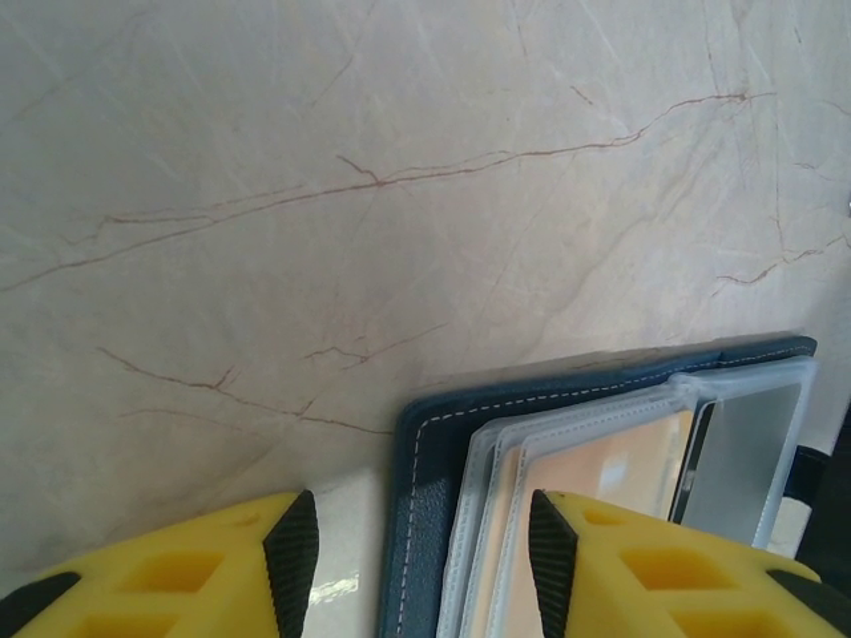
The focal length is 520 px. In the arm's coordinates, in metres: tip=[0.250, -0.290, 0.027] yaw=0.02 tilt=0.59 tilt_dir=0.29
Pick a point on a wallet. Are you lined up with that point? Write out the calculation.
Wallet: pixel (435, 428)
Spot straight below the gripper: (409, 504)
Error right in the picture ≈ 0.005 m
Error up in the picture ≈ 0.014 m
Picture right, in the arm's axes = (cos(yaw), sin(yaw)) = (cos(0.02), sin(0.02)) = (1.000, 0.020)
Picture up, in the arm's axes = (-sin(yaw), cos(yaw)) = (-0.020, 1.000)
Move = error right × picture right + error up × picture up = 0.005 × (1.000, 0.020) + 0.014 × (-0.020, 1.000) = (0.005, 0.014) m
New position = tip + move = (0.250, -0.290) + (0.005, 0.014) = (0.255, -0.276) m
Length of the move = √(0.005² + 0.014²) = 0.015 m
Lined up (within 0.02 m)? 0.015 < 0.02, so yes
